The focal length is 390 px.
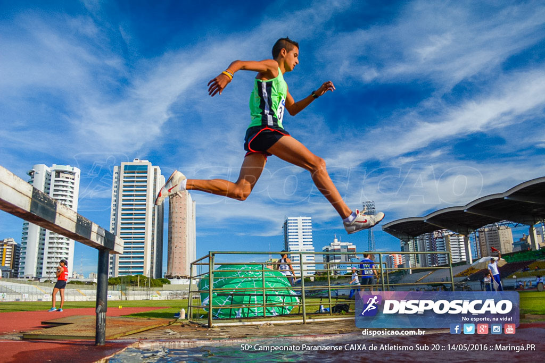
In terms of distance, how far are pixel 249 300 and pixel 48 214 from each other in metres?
5.53

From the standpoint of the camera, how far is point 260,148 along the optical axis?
412cm

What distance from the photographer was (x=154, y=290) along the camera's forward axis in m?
54.2

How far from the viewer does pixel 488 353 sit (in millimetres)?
3383

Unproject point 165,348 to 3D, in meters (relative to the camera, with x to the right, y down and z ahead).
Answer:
(-1.08, 1.70, 3.94)

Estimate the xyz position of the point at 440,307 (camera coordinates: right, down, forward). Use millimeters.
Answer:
(2157, 1615, 4969)

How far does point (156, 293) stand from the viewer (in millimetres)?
51969

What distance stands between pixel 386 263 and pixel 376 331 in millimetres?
3808

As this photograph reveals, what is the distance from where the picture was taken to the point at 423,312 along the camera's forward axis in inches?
192

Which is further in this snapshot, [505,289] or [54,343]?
[505,289]

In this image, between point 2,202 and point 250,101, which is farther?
point 250,101

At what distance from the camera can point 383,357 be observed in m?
3.26

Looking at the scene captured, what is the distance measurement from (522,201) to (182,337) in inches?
1432

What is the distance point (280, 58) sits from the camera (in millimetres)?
4535

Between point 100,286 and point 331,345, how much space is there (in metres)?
2.46

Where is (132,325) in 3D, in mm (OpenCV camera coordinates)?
(-2092, 2152, 5789)

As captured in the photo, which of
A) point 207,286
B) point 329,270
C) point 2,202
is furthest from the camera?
point 207,286

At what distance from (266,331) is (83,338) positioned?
219cm

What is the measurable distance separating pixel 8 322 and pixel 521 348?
31.3 feet

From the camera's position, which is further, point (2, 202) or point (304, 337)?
point (304, 337)

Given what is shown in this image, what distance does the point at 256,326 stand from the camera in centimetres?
597

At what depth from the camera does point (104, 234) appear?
395cm

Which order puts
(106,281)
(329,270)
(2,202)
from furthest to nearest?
(329,270), (106,281), (2,202)
